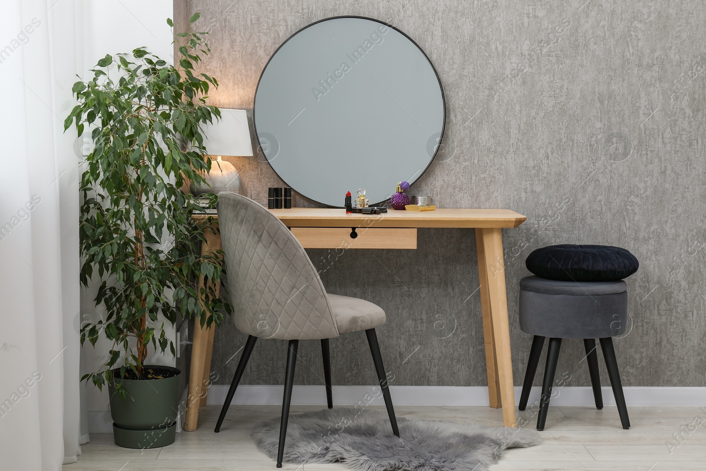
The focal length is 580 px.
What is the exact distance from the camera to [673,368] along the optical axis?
8.38 ft

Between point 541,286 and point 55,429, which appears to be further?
point 541,286

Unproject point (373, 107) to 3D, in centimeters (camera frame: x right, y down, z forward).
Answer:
(9, -56, 249)

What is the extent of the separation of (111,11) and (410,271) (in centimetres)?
156

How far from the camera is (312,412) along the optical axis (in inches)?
93.4

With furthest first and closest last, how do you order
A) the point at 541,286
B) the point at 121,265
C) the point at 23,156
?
the point at 541,286
the point at 121,265
the point at 23,156

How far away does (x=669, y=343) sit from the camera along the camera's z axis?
2553 millimetres

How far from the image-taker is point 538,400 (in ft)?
8.36

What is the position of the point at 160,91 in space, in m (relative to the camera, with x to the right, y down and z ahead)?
(-0.63, -0.48, 1.90)

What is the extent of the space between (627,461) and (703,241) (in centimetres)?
111

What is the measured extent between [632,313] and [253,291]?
170 cm

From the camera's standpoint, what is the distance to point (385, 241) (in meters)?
2.11

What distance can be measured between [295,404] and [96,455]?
83 centimetres

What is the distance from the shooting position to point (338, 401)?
2.53 metres

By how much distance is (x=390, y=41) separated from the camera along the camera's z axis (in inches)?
97.7

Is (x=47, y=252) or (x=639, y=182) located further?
(x=639, y=182)

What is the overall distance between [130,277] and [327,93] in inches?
44.8

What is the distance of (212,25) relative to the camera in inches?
97.3

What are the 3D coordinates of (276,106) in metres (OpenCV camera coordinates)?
(-0.33, -0.56, 2.48)

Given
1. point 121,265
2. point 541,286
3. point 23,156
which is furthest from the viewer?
point 541,286

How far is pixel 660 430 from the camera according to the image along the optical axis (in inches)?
88.1

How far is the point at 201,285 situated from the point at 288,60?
1.03 metres

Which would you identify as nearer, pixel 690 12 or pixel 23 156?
pixel 23 156
